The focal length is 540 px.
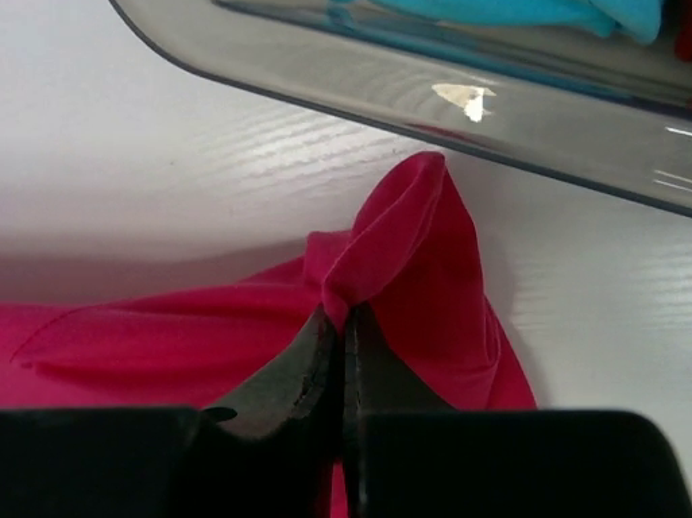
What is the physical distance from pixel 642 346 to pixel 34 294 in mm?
294

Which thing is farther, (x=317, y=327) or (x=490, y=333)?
(x=490, y=333)

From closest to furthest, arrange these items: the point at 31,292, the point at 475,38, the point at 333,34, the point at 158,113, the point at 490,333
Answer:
1. the point at 333,34
2. the point at 475,38
3. the point at 490,333
4. the point at 158,113
5. the point at 31,292

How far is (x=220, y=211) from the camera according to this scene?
0.230m

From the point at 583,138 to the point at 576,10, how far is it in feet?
0.185

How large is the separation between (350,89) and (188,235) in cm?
15.8

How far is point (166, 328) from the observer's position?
17.5 centimetres

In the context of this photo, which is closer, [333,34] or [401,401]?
[401,401]

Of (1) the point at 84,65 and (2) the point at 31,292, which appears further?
(2) the point at 31,292

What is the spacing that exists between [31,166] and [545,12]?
246 mm

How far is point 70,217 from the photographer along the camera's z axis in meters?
0.265

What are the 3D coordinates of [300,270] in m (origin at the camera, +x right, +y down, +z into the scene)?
(-0.017, 0.004, 0.203)

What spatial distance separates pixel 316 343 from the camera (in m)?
0.110

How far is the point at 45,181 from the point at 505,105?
24.6cm

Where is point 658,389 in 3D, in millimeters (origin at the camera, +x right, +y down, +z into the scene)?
(110, 46, 184)

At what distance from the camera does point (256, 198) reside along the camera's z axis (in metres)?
0.221

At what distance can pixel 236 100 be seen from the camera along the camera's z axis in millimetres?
211

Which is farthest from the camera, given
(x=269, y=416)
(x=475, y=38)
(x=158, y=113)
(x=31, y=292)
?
(x=31, y=292)

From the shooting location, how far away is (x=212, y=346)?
0.172 meters

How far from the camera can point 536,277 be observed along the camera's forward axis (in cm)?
18.8

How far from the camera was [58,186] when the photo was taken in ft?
0.858

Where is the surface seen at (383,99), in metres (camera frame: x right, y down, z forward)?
(0.007, -0.030, 0.099)
